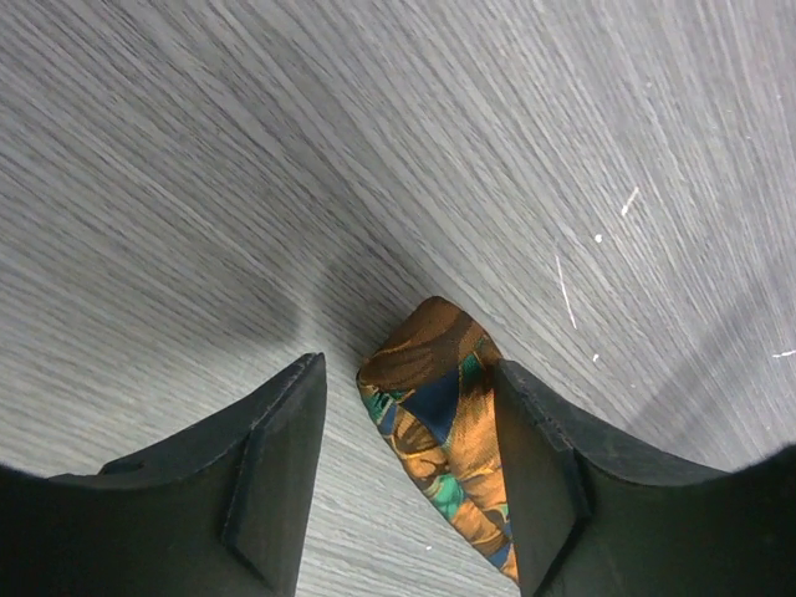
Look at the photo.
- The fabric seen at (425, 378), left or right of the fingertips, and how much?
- right: 0.5 cm
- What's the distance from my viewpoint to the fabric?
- 14.8 cm
